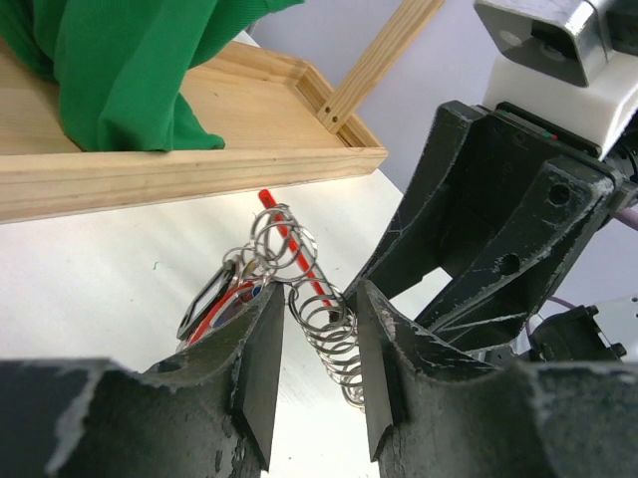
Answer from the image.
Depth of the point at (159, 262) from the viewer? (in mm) 316 millimeters or so.
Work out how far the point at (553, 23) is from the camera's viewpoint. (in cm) The camera is 12.1 centimeters from the point at (553, 23).
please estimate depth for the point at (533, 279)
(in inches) 6.7 inches from the camera.
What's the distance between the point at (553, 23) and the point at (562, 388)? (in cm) Somewhere around 13.1 centimeters.
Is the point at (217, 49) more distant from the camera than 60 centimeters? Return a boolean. False
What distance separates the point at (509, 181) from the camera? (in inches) I'd say 6.7 inches.
